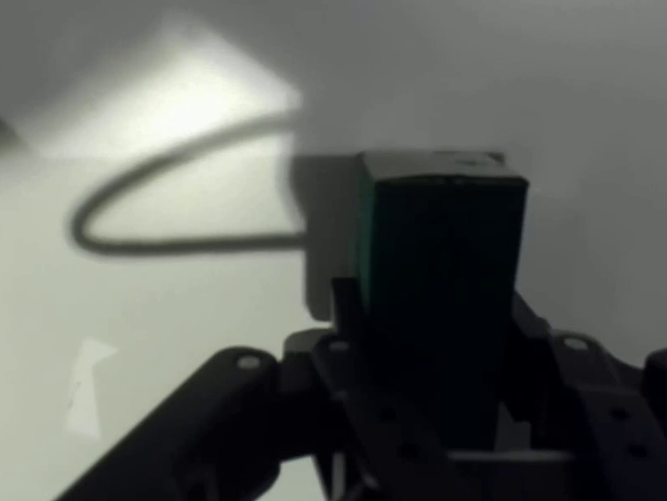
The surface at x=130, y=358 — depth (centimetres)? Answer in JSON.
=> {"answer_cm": 19}
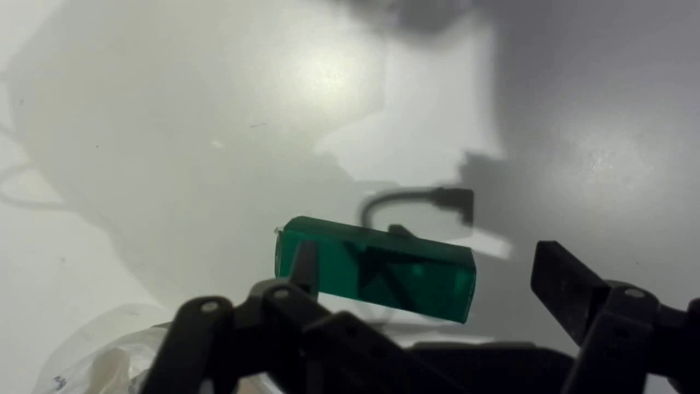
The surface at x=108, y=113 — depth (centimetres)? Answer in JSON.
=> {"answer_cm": 28}
